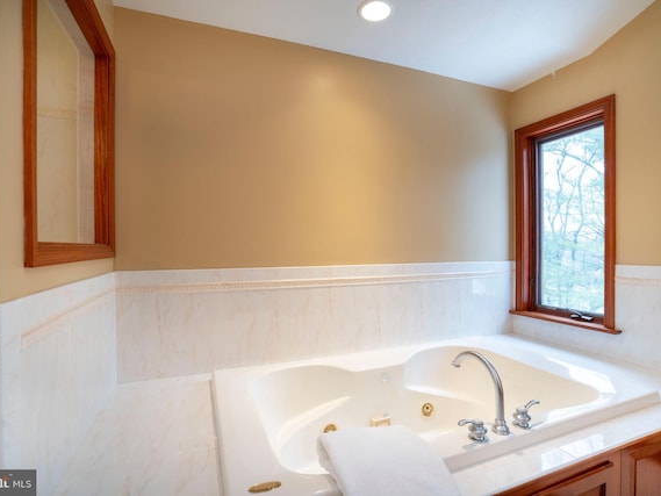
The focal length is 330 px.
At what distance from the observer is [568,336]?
7.04ft

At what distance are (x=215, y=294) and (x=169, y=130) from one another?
2.82 feet

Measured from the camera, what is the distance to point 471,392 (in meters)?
2.03

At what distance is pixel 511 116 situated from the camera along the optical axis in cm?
248

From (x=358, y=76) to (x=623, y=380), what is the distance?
213 cm

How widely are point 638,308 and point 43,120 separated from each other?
2784 mm

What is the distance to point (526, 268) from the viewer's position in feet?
7.96

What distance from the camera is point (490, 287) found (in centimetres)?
241

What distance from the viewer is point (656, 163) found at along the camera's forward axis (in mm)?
1718

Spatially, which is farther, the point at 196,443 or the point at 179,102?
the point at 179,102

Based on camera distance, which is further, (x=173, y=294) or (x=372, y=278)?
(x=372, y=278)

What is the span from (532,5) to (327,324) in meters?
1.96

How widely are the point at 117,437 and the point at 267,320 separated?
82 cm

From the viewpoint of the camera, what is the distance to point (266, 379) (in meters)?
1.69

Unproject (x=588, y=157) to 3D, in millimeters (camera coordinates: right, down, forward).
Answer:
(1608, -564, 2081)

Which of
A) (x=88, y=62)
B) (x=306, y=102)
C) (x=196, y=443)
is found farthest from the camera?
(x=306, y=102)

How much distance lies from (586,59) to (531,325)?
1.73 metres

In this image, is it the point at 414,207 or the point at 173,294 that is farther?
the point at 414,207

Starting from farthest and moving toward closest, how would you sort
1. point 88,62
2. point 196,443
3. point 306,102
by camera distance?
point 306,102 > point 88,62 > point 196,443

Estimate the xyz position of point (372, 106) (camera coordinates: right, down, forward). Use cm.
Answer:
(26, -88, 206)

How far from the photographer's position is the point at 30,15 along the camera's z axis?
32.9 inches

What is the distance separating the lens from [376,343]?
81.1 inches

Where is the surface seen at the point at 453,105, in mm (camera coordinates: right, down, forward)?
(849, -985, 2293)
